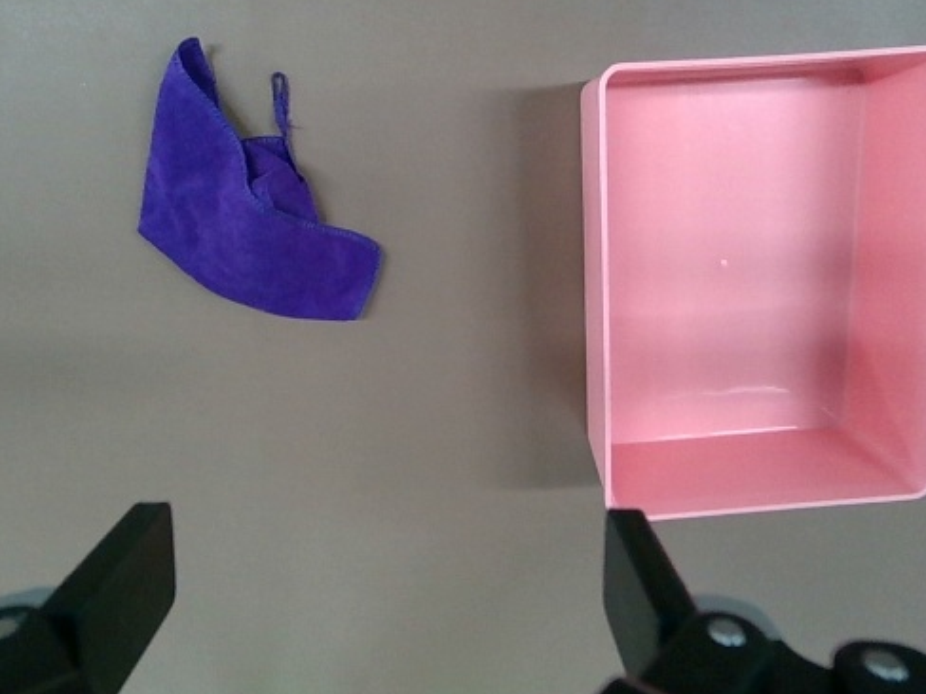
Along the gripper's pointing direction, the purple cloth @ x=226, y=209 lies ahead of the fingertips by 39.4 cm.
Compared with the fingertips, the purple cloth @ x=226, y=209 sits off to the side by 14.8 cm to the left.
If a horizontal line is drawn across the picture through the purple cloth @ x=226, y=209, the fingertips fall below it.
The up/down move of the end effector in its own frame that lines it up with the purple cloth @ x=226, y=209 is 4.9 cm up.
